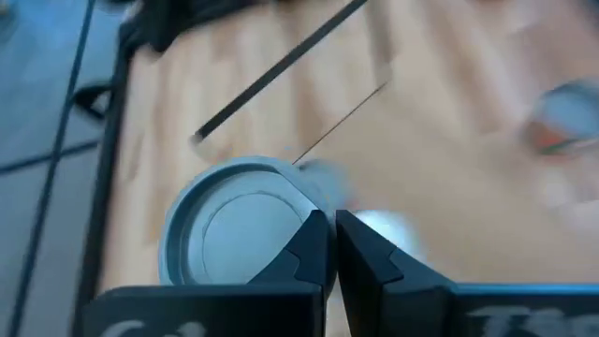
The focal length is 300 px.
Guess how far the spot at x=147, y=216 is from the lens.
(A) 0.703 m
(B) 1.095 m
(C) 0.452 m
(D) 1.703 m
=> (C) 0.452 m
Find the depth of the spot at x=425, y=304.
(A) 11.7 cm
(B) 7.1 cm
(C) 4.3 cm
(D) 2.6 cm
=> (C) 4.3 cm
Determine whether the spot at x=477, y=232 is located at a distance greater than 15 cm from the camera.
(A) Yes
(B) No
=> (A) Yes
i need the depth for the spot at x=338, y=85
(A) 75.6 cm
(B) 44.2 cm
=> (B) 44.2 cm
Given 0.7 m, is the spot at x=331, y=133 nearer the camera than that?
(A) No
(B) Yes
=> (B) Yes
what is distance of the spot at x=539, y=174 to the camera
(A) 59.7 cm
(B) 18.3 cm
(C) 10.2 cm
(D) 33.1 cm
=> (D) 33.1 cm
